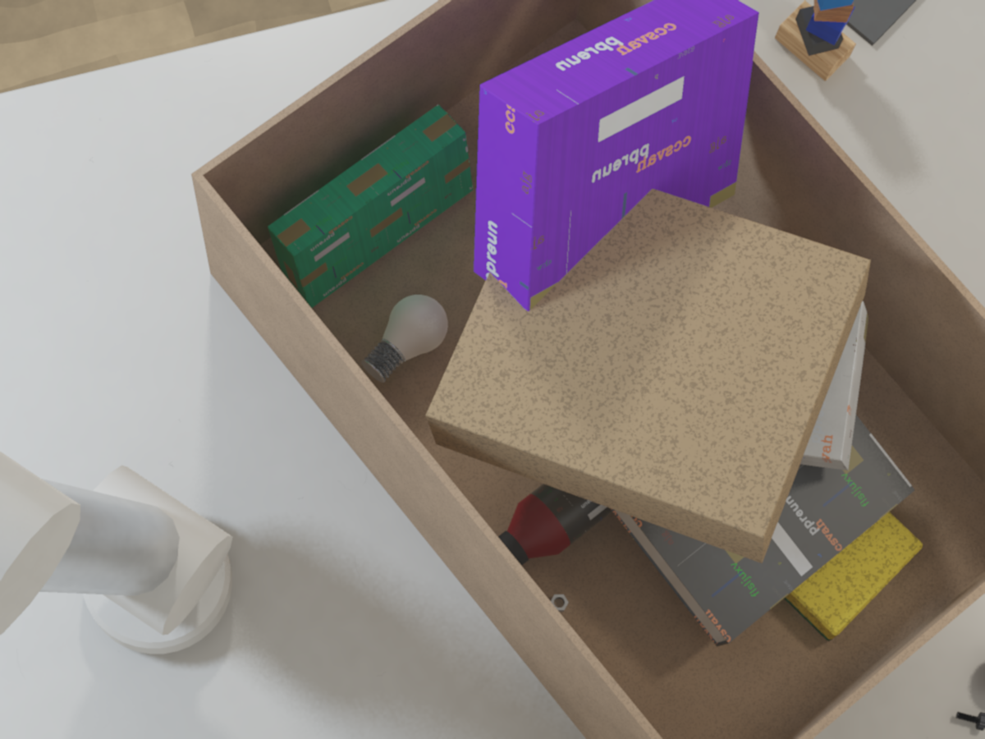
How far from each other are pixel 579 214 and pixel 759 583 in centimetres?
33.9

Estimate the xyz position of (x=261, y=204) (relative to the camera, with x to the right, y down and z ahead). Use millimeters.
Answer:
(-186, -132, 1716)

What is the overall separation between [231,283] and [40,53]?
112.9cm

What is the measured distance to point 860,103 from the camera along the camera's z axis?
1.870m

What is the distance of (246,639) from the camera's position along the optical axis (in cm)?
170.0

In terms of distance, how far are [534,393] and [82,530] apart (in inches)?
15.41

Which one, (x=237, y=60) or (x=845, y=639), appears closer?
(x=845, y=639)

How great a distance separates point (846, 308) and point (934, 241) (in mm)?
328

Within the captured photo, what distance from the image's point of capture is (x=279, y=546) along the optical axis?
172.4 cm

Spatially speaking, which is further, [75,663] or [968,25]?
[968,25]

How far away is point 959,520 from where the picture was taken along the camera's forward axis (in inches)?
69.37

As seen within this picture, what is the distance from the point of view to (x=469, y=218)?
1.813 metres

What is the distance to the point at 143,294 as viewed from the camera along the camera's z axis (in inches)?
70.03

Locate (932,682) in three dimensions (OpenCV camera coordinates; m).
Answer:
(0.355, 0.253, 1.724)

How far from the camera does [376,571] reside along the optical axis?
1.723 meters

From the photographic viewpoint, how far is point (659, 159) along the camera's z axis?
157.6 cm

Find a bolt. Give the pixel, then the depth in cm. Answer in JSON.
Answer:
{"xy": [973, 719], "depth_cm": 170.7}
